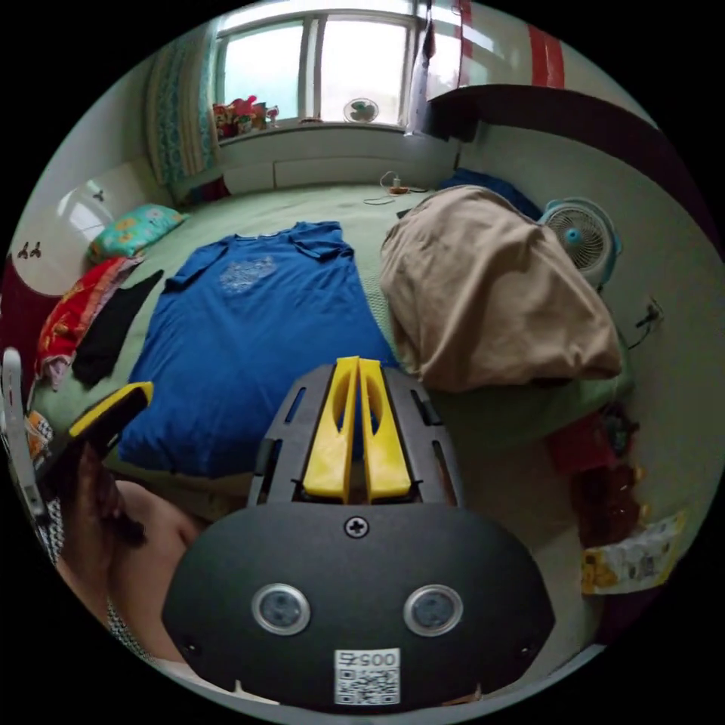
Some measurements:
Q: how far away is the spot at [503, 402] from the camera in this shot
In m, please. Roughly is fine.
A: Measured from the camera, the spot at [503, 402] is 0.31 meters away.
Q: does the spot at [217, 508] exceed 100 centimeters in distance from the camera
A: No.
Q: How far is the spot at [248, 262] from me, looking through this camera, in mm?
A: From the viewpoint of this photo, the spot at [248, 262] is 486 millimeters away.
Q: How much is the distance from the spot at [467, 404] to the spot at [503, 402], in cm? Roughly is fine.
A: In the real scene, the spot at [467, 404] and the spot at [503, 402] are separated by 8 centimeters, point to point.
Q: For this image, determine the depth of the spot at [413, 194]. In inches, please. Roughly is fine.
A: The distance from the camera to the spot at [413, 194] is 44 inches.
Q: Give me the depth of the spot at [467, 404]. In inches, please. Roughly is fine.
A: Relative to the camera, the spot at [467, 404] sits at a depth of 12 inches.
